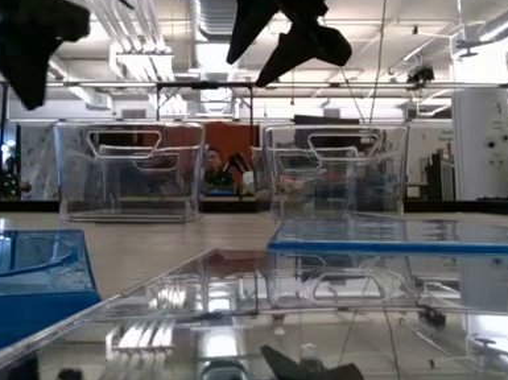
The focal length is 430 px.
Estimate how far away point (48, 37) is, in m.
0.48
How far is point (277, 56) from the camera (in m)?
0.48
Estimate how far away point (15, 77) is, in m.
0.51
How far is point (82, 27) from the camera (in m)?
0.53
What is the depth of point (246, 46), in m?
0.43
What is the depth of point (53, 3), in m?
0.43
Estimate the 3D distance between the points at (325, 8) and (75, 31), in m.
0.30
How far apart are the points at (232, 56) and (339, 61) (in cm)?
12.7
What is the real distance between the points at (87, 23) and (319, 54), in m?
0.29
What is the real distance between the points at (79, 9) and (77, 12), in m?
0.005
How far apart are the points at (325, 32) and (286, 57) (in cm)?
5.8
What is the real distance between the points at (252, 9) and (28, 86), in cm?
26.3
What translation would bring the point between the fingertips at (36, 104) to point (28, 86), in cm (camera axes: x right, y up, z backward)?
-0.1, 1.9, 2.0
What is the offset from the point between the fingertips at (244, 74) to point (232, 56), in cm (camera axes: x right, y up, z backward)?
-1.4, 1.5, 2.1
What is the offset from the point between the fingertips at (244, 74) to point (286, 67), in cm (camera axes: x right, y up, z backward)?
4.6, 0.8, -0.4
